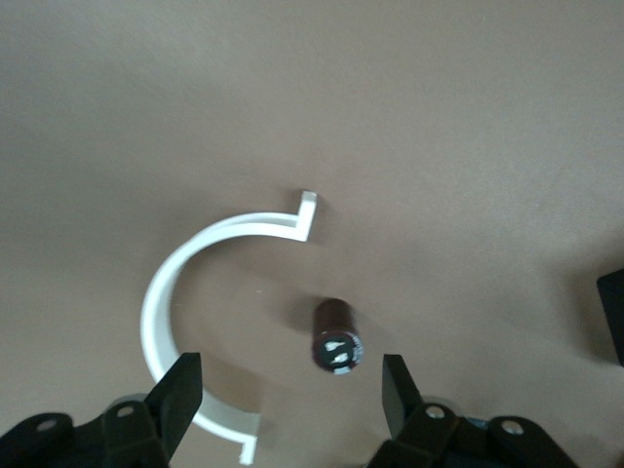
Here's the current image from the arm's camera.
The photo places the curved clip at column 157, row 309 at a depth of 9.5 inches.
The z-distance from the camera to the point at column 306, row 409 is 11.0 inches.
Out of the point at column 181, row 331 and the point at column 359, row 45, the one further from the camera is the point at column 181, row 331.
